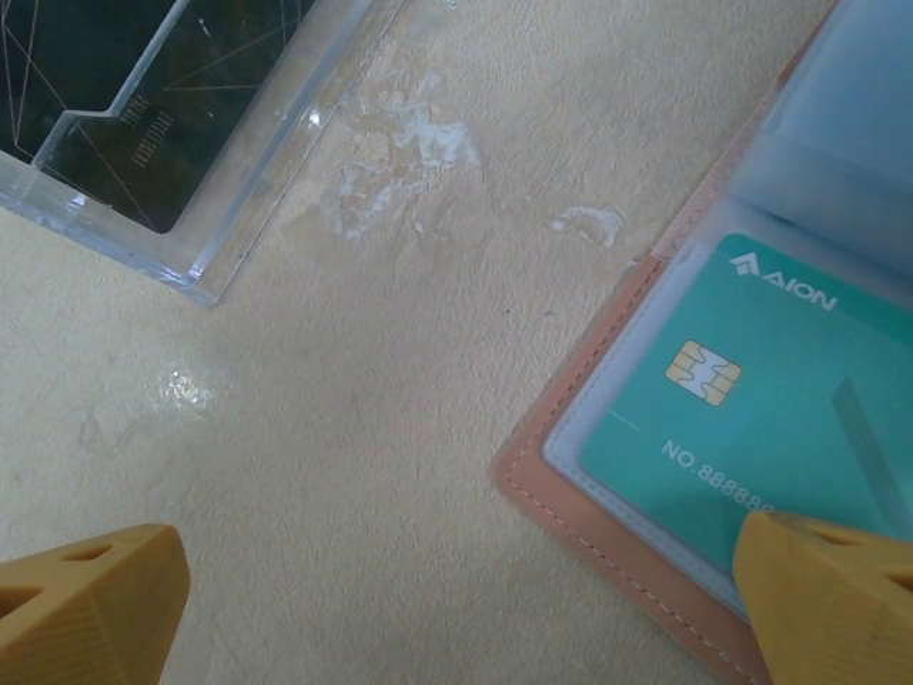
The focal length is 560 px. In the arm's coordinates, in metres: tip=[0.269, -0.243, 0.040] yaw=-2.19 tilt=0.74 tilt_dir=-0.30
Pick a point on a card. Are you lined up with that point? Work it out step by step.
Card: pixel (756, 386)
Where the gripper would land if lowered straight down: (488, 528)
Error right in the picture ~ 0.052 m
Error up in the picture ~ 0.027 m
Picture right, in the arm's axes = (cos(yaw), sin(yaw)) = (cos(-2.19), sin(-2.19)) = (-0.580, -0.814)
Picture up, in the arm's axes = (-sin(yaw), cos(yaw)) = (0.814, -0.580)
Move = error right * picture right + error up * picture up = 0.052 * (-0.580, -0.814) + 0.027 * (0.814, -0.580) = (-0.008, -0.058) m
New position = tip + move = (0.269, -0.243) + (-0.008, -0.058) = (0.261, -0.301) m
Length of the move = sqrt((-0.008)**2 + (-0.058)**2) = 0.059 m
Lined up (within 0.02 m)? 0.059 >= 0.02, so no
